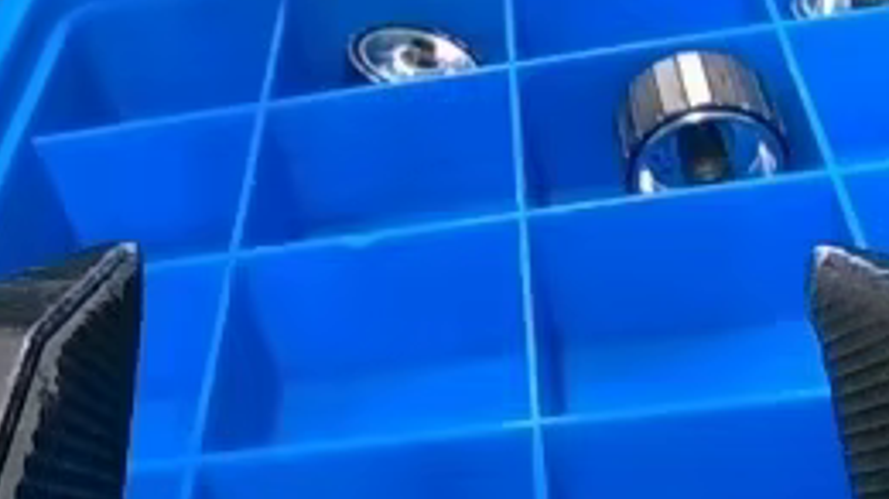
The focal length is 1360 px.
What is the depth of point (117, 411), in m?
0.094
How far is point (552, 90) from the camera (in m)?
0.270
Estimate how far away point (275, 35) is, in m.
0.313
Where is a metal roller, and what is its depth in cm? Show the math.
Position in the image: (699, 121)
Opposite edges: (623, 130), (775, 107)
Size in the image = √((775 - 623)² + (130 - 107)²) = 154 px
Actual size ≈ 2.7 cm
Depth = focal length × actual size / size in the image = 1360 × 2.7 / 154 = 23.8 cm
